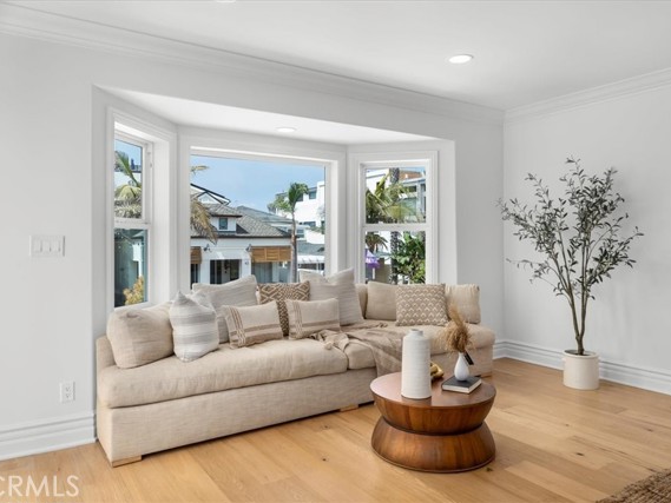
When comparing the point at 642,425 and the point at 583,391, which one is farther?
the point at 583,391

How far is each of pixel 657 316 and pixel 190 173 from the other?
407 centimetres

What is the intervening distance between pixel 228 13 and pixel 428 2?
1.17m

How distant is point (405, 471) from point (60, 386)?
82.1 inches

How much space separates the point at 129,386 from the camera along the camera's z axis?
9.32 ft

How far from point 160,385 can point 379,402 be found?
1241mm

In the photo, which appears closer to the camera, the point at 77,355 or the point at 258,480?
the point at 258,480

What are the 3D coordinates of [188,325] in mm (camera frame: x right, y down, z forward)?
(-924, 467, 3218)

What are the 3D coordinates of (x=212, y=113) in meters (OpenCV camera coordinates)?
(-0.95, -1.07, 3.95)

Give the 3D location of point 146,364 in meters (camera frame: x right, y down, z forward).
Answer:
(-1.11, 0.67, 3.03)

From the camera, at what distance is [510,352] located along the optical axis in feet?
17.2

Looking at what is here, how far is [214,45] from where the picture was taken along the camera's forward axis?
137 inches

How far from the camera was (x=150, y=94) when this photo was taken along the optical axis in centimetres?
345

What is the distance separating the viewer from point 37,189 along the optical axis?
3027mm

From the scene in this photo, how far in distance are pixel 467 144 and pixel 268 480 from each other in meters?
3.73

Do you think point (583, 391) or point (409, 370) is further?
point (583, 391)

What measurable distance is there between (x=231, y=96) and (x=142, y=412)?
2.27 m

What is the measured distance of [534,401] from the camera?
12.5ft

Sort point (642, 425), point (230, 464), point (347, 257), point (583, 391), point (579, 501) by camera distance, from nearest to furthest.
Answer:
point (579, 501), point (230, 464), point (642, 425), point (583, 391), point (347, 257)

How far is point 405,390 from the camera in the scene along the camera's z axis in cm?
275

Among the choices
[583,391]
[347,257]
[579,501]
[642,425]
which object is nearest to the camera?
[579,501]

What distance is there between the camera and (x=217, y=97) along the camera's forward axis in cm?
371

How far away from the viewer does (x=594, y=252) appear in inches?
176
